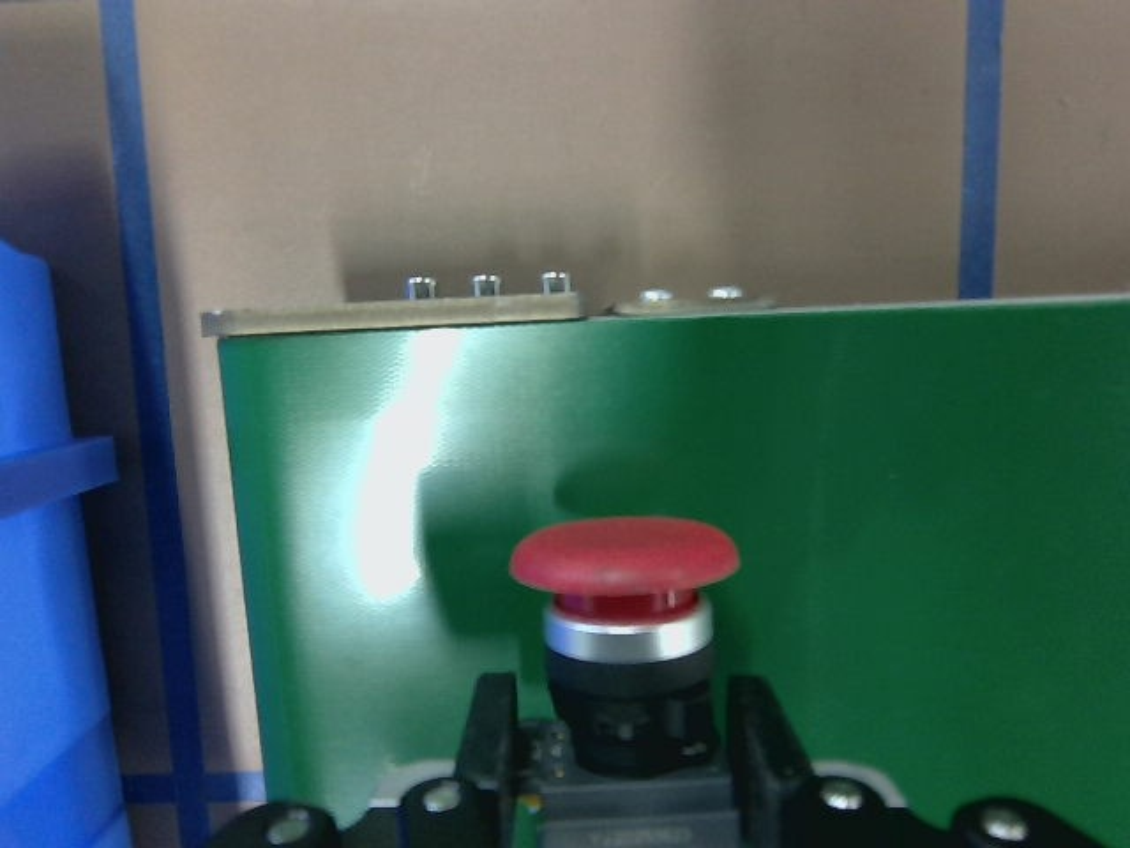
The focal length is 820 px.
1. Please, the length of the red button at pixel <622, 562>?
4.0 cm
